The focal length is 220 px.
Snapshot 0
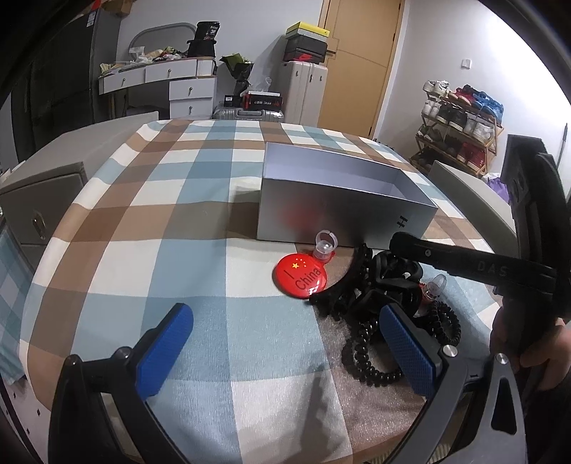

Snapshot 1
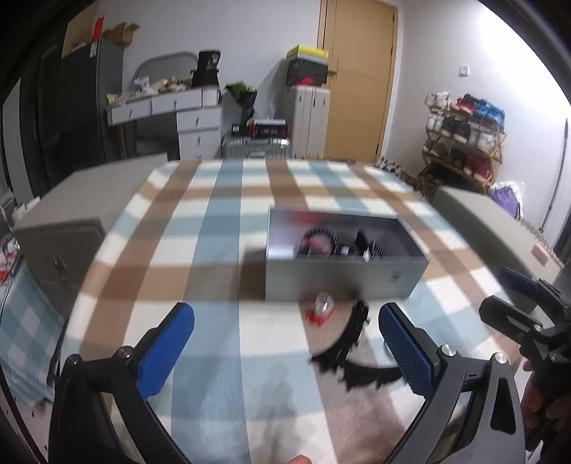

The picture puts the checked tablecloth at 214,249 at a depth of 29.2 centimeters.
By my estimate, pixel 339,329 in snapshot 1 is 20.8 centimeters from the camera.
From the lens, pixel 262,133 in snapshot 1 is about 132.5 centimeters away.
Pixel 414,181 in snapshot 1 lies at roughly 176.2 centimeters from the camera.
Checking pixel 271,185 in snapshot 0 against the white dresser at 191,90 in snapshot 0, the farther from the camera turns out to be the white dresser at 191,90 in snapshot 0.
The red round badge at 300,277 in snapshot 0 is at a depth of 17.3 centimeters.
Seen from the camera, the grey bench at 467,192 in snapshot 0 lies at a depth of 38.4 centimeters.
